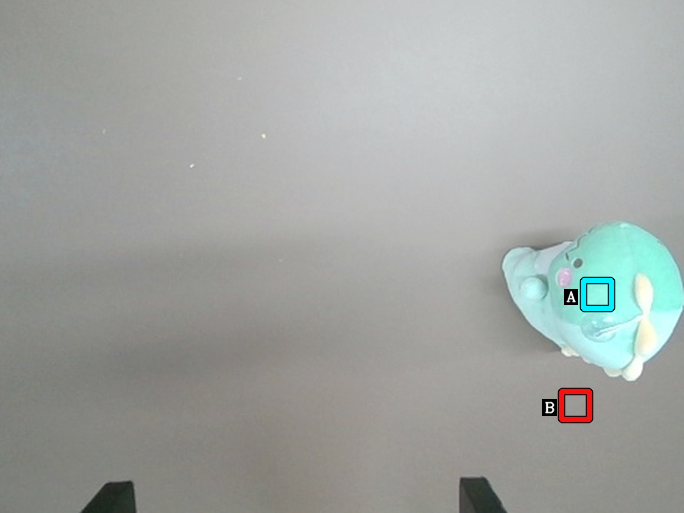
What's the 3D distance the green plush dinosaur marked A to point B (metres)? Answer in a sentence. It's about 0.252 m.
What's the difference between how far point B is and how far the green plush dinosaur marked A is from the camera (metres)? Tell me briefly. Around 0.196 m, I think.
